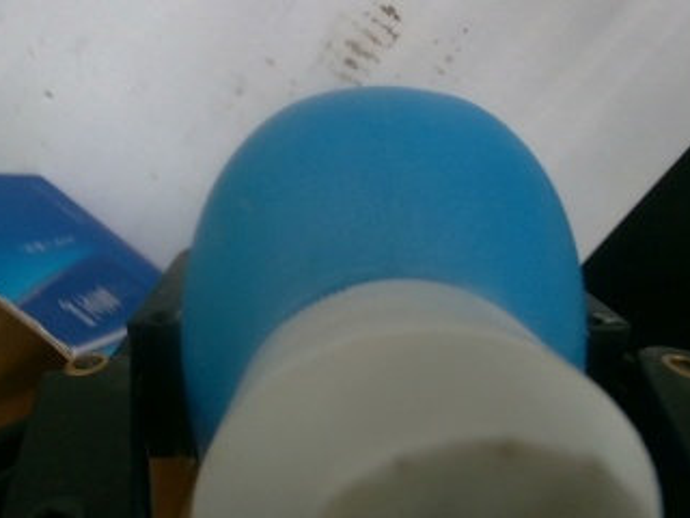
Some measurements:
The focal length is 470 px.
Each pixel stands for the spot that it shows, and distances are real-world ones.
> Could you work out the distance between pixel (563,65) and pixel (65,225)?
They're about 38 centimetres apart.
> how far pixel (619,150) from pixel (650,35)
roughly 8 centimetres
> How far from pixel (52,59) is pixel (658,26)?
I'd say 45 centimetres.
